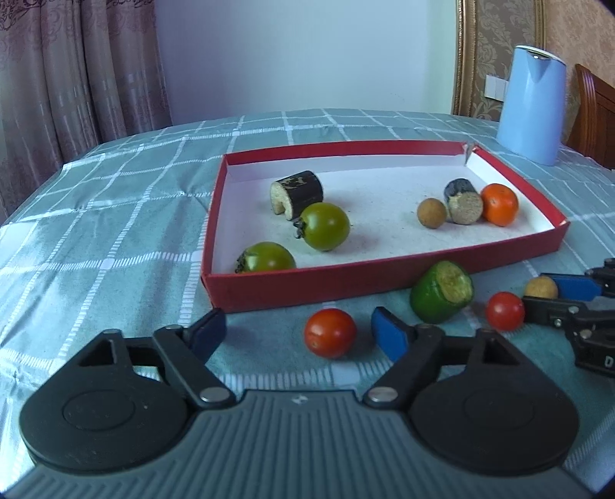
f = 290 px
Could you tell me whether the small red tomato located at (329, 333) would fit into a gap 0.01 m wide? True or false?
false
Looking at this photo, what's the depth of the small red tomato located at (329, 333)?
0.134 m
